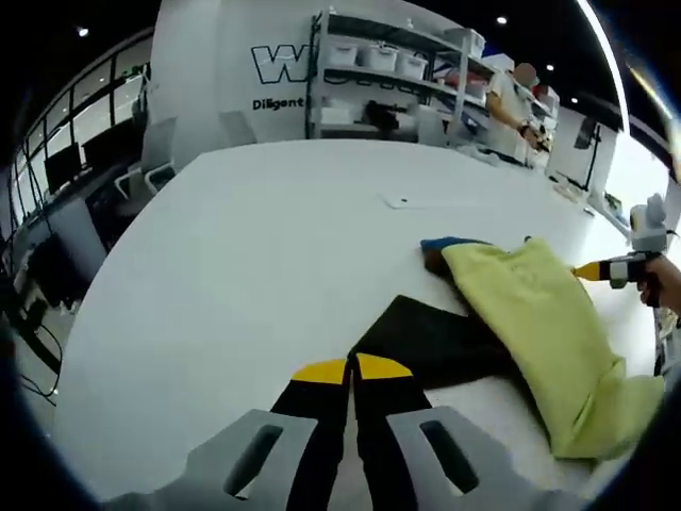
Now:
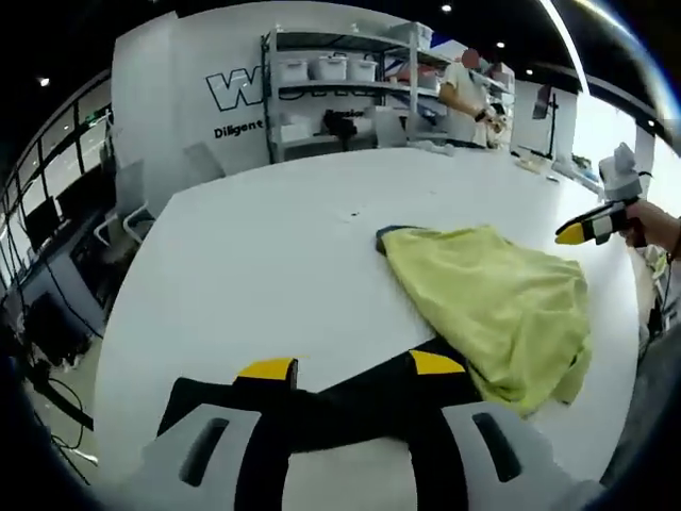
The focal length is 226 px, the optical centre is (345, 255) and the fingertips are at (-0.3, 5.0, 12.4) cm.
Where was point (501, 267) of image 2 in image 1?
[558, 296]
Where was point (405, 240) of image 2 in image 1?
[474, 259]
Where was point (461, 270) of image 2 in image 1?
[527, 296]
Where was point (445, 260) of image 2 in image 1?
[513, 284]
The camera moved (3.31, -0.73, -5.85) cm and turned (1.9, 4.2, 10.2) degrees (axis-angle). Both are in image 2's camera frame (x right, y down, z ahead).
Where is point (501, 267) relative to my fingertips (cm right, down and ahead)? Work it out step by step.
Match in image 1: (558, 296)
Lens distortion: too large to triangulate
Depth ≈ 24.8 cm
Right of the camera ≈ 20.7 cm
Down from the camera ≈ 1.6 cm
From the fingertips = (right, down, depth) - fingertips = (20.7, 1.6, 24.8) - (-0.3, 5.0, 12.4) = (21.0, -3.4, 12.4) cm
If I closed now, would that point be between the fingertips? no
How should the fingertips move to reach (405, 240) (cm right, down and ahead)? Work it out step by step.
Match in image 1: (474, 259)
Lens distortion: too large to triangulate
Depth ≈ 29.3 cm
Right of the camera ≈ 8.0 cm
Down from the camera ≈ -2.0 cm
From the fingertips = (right, down, depth) - fingertips = (8.0, -2.0, 29.3) - (-0.3, 5.0, 12.4) = (8.3, -7.0, 16.9) cm
If I closed now, would that point be between the fingertips? no
